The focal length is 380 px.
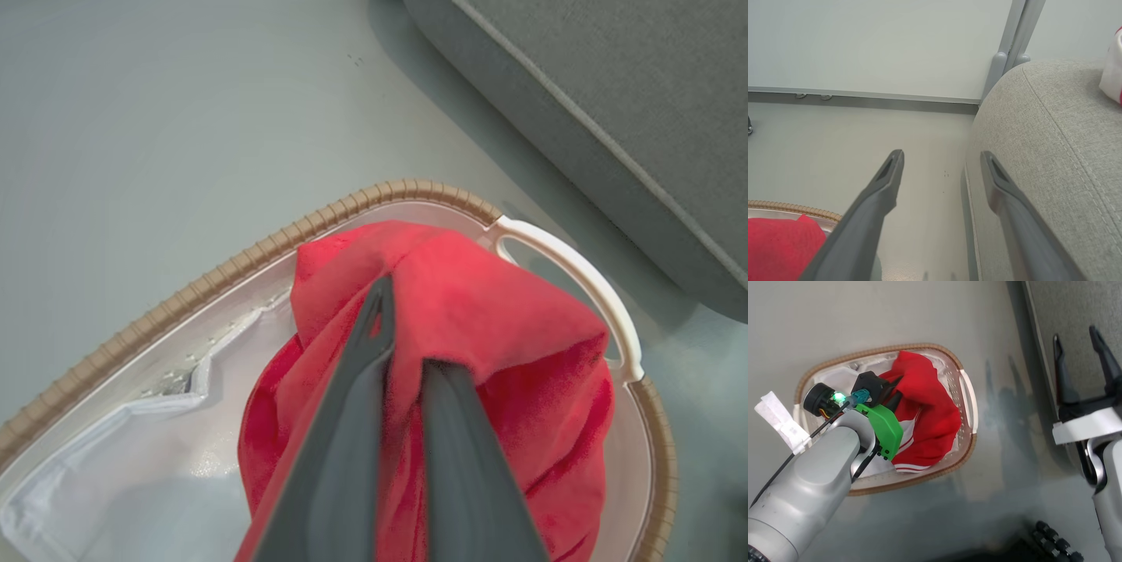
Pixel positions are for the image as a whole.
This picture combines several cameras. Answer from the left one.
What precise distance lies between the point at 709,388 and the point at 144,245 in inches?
24.71

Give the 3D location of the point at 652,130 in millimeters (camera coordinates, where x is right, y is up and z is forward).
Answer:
(217, 118, 284)

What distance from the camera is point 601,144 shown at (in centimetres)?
32.0

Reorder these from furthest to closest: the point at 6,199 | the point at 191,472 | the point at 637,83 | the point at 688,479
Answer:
the point at 688,479, the point at 6,199, the point at 637,83, the point at 191,472

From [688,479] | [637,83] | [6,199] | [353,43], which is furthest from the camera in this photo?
[353,43]

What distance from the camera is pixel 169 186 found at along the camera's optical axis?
36.3 centimetres

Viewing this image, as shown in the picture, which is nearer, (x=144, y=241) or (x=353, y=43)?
(x=144, y=241)

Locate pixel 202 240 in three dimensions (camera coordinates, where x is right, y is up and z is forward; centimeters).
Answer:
(-15.7, 3.8, 35.5)

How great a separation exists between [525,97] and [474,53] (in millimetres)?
64

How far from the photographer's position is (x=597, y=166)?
33.6 cm

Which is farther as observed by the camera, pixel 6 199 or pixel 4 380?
pixel 6 199

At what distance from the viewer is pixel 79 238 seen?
1.082ft

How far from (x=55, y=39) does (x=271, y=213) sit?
284 millimetres

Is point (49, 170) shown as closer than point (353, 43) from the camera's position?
Yes

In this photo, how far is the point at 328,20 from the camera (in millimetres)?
475

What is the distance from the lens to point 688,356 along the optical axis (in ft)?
1.38

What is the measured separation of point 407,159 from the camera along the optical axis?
1.435 ft

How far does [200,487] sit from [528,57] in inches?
16.04

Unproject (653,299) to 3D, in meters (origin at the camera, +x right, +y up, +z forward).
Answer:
(0.334, -0.022, 0.432)

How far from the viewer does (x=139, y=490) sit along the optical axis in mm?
208

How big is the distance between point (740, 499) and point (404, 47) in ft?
2.19

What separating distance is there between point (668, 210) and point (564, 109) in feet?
0.41

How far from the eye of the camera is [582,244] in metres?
0.45
